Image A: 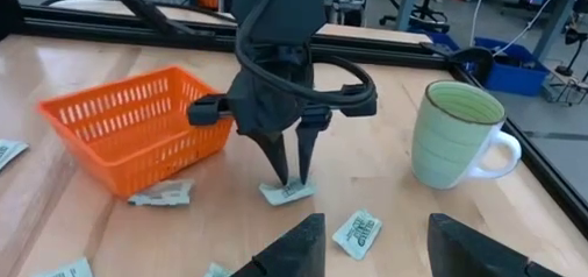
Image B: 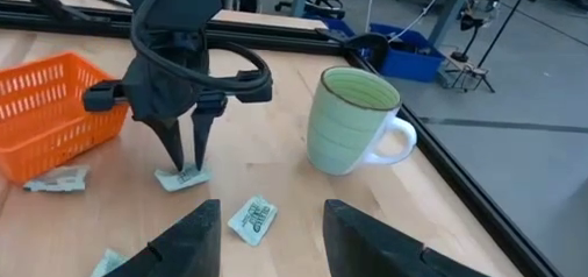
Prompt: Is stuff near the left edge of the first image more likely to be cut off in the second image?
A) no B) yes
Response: B

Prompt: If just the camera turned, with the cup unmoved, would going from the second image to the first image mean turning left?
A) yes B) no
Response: A

